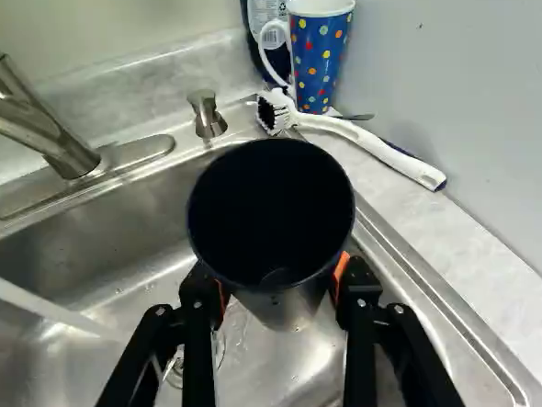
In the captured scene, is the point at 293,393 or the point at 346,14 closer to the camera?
the point at 346,14

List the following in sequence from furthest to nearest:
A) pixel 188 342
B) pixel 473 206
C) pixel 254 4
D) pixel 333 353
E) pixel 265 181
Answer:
1. pixel 333 353
2. pixel 254 4
3. pixel 473 206
4. pixel 265 181
5. pixel 188 342

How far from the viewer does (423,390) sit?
0.08 metres

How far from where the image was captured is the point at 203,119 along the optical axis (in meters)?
0.35

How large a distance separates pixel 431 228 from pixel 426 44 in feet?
0.67

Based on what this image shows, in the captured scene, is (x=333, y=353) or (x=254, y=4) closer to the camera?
(x=254, y=4)

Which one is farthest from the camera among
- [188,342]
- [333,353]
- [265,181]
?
[333,353]

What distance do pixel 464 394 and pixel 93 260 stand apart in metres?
0.51

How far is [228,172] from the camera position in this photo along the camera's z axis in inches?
5.06

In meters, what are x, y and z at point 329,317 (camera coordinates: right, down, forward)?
(0.102, 0.200, 0.375)

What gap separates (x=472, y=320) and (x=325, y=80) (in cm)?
34.4

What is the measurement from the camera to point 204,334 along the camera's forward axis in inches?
4.17

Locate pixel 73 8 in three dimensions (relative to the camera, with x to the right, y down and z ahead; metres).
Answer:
(-0.256, -0.253, 0.282)

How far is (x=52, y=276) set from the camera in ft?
1.16

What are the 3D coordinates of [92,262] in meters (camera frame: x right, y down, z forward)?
(-0.302, 0.100, 0.373)

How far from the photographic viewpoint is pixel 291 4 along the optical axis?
29.2 cm

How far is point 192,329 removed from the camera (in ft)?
0.36

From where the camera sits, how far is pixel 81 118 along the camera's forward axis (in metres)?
0.35

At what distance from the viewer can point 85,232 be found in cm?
33.7

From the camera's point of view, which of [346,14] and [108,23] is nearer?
[346,14]

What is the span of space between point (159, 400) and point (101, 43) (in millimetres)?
555

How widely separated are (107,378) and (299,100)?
565 millimetres

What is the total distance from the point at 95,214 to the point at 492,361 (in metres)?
0.50
